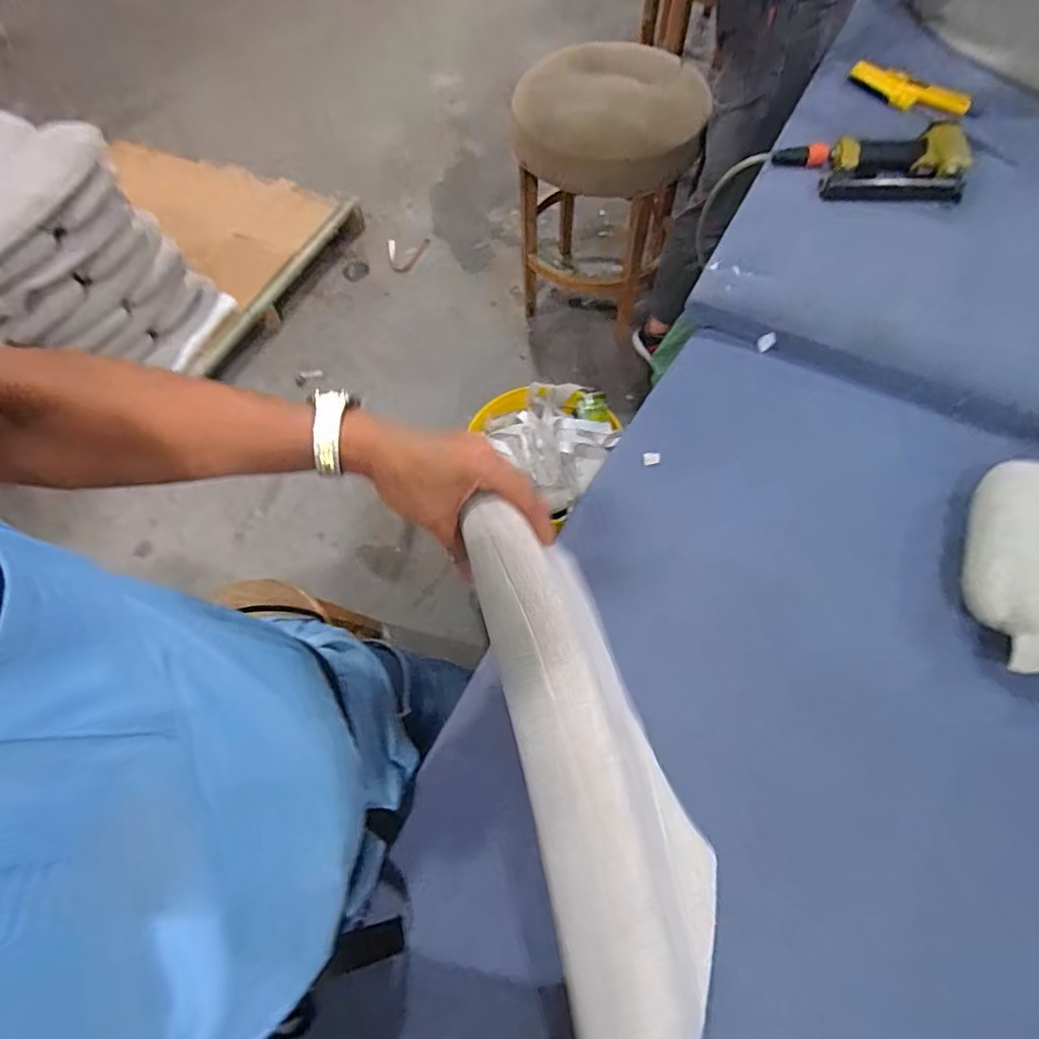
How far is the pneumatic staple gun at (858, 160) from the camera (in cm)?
80.5
